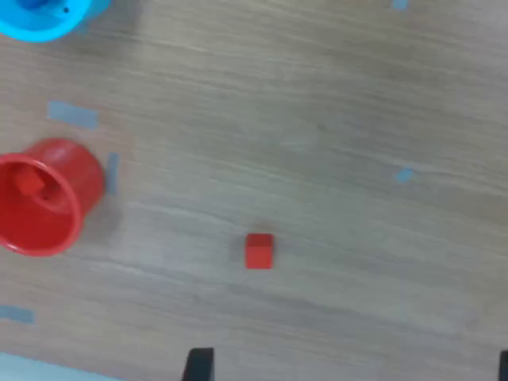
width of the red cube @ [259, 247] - 2.6 centimetres.
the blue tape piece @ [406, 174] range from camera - 44.1 centimetres.
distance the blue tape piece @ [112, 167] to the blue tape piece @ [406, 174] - 27.4 centimetres.
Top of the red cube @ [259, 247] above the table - 2.7 centimetres.
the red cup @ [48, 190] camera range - 47.1 centimetres.
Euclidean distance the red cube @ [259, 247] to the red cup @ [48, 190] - 21.0 centimetres.
